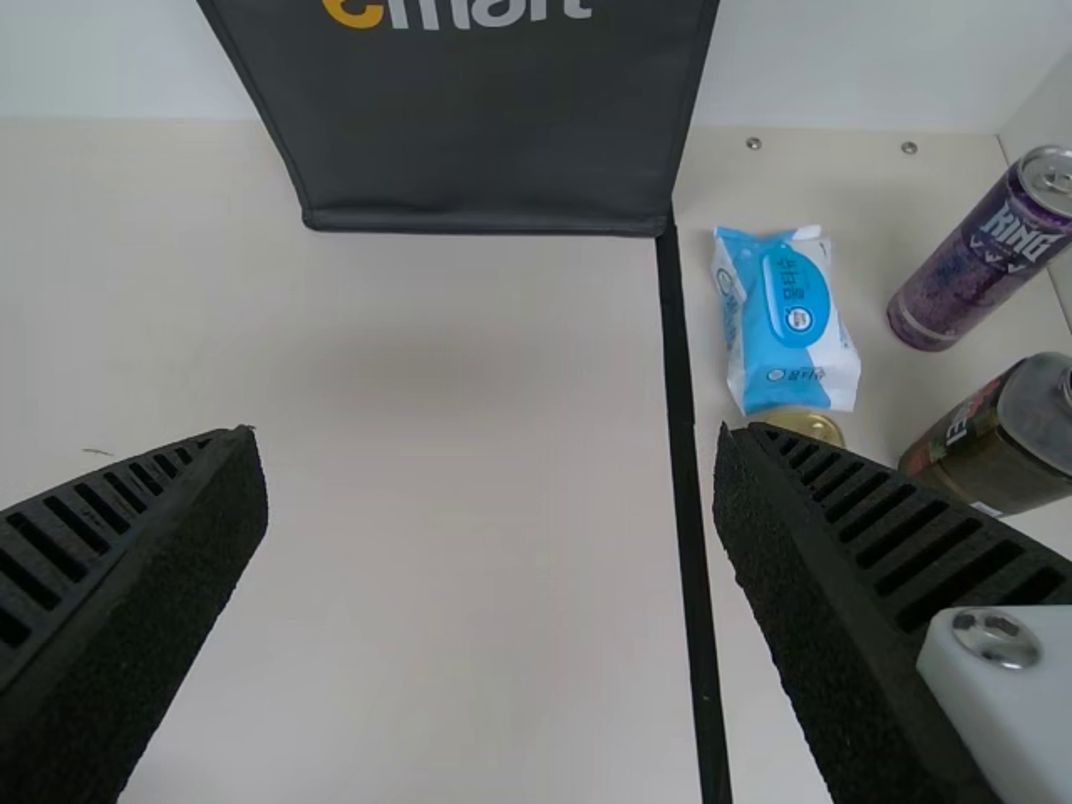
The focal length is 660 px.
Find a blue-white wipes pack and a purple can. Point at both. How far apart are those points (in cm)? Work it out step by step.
Blue-white wipes pack: at (791, 347), depth ~ 44.5 cm
Purple can: at (1014, 233), depth ~ 38.5 cm
Offset in the image plane ~ 12.7 cm
Depth offset = 44.5 - 38.5 = 6.0 cm
Distance = sqrt(offset in the image plane**2 + depth offset**2) = sqrt(12.7**2 + 6.0**2) = 14.0 cm
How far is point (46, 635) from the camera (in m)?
0.066
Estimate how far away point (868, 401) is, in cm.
48.4
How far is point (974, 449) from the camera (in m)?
0.374
